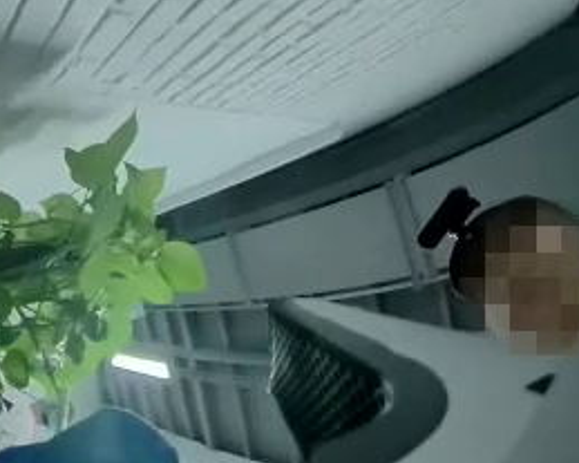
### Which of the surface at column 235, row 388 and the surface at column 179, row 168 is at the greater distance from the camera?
the surface at column 235, row 388

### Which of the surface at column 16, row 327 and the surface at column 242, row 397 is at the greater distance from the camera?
the surface at column 242, row 397

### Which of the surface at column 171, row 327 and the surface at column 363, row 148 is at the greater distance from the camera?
the surface at column 171, row 327

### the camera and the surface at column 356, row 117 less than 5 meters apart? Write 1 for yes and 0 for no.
1

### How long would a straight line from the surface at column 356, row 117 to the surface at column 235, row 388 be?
2.91 meters

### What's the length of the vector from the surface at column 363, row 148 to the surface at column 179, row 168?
1.40 meters

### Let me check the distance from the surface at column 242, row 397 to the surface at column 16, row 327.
3.38 meters

